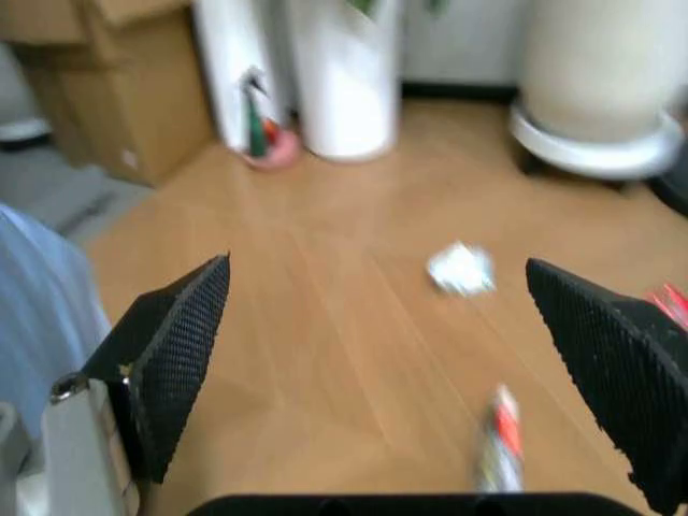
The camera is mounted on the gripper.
**Question:** distance from camera to the surface at <228, 96>? Report lengths in cm.
**Answer:** About 125.4 cm

**Question:** Is it the surface at <413, 192> or the surface at <187, 51> that's closer to the camera?
**Answer:** The surface at <413, 192>

**Question:** Between the surface at <660, 22> and the surface at <264, 416>, which is nearer the lens?
**Answer:** The surface at <264, 416>

**Question:** Estimate the distance between the camera and the surface at <513, 338>. Report lengths in cm.
**Answer:** About 66.6 cm

**Question:** For this image, determine the depth of the surface at <498, 143>. Report lengths in cm.
**Answer:** About 117.6 cm

